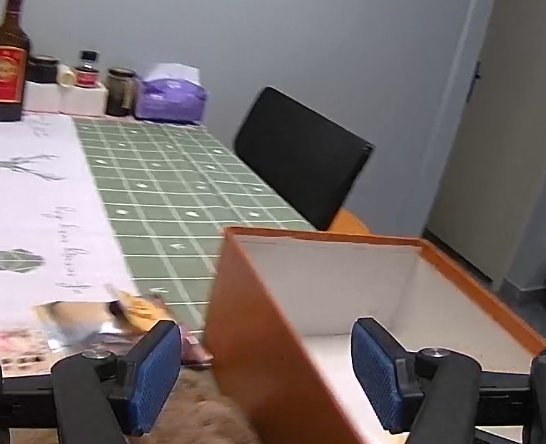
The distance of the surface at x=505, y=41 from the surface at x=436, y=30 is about 1.3 meters.
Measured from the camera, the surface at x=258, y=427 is 0.3 meters away.
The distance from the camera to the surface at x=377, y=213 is 1.7 meters.
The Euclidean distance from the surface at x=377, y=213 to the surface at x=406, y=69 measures 0.5 meters.
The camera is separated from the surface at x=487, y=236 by 2.6 meters.
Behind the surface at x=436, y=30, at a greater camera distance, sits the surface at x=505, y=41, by 1.1 meters.
